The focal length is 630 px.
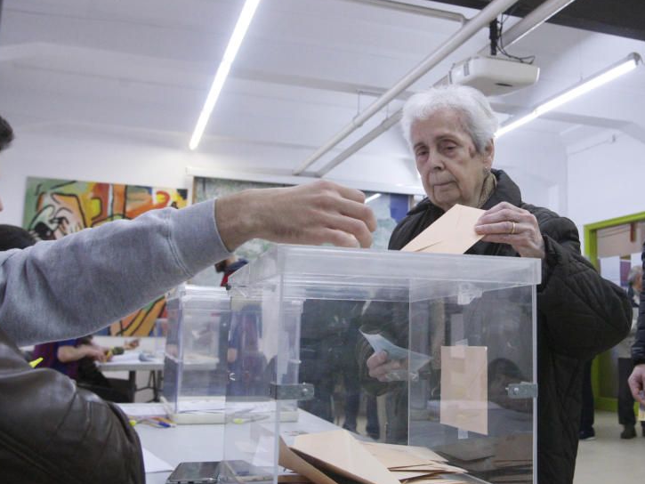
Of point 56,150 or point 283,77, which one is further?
point 56,150

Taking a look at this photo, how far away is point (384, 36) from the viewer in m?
5.61

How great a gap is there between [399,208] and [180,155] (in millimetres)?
2876

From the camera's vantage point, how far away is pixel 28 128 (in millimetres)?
7243

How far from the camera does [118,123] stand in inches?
289

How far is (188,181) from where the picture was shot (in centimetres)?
770

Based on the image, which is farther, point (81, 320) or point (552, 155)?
point (552, 155)

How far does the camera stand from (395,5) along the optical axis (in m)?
4.39

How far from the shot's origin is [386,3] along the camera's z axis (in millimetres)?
4380

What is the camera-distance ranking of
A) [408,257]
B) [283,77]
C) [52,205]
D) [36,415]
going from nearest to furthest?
[36,415]
[408,257]
[283,77]
[52,205]

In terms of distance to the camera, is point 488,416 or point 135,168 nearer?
point 488,416

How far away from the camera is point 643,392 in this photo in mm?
1884

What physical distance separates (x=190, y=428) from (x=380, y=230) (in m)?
6.67

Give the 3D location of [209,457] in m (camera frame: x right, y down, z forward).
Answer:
(-0.21, 0.40, 1.16)

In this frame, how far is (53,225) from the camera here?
7.27 m

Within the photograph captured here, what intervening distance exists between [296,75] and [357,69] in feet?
1.92

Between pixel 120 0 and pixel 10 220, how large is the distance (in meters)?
3.17

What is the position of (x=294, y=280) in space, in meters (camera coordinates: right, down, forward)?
(-0.03, 0.04, 0.70)

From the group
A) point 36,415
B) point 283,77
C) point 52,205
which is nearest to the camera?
point 36,415

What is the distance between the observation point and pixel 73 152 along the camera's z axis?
7484mm

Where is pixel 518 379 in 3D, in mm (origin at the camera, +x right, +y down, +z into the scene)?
(244, 171, 764)

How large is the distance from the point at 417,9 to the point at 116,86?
149 inches

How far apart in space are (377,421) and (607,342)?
0.50 m
